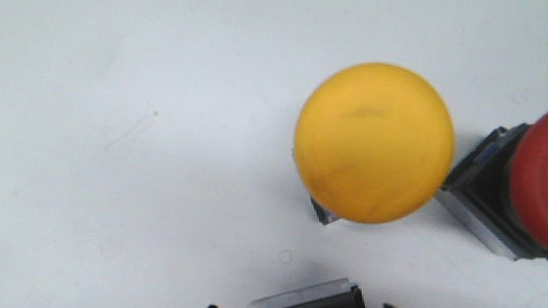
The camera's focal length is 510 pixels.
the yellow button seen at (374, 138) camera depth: 12.0 cm
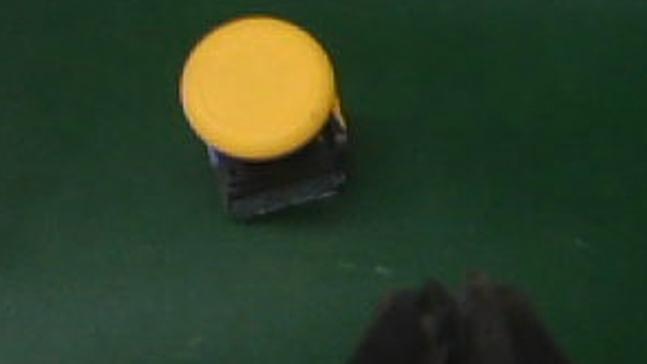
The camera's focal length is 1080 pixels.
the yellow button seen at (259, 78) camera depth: 28.7 cm
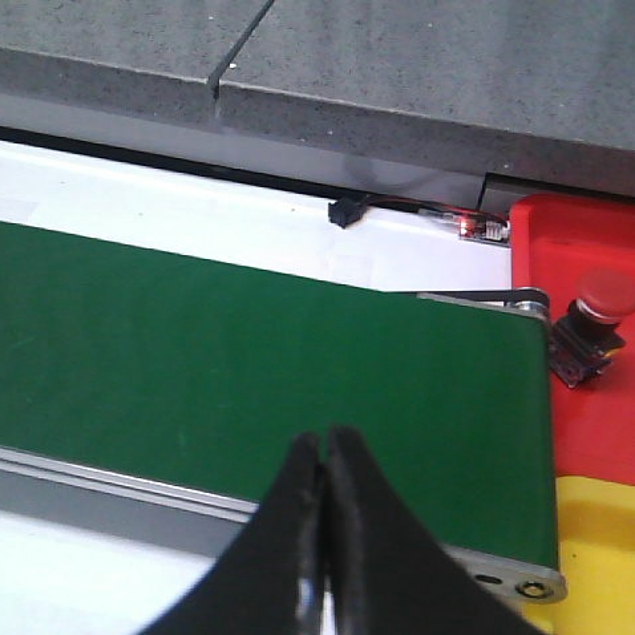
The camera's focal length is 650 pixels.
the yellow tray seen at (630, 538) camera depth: 35.6 cm
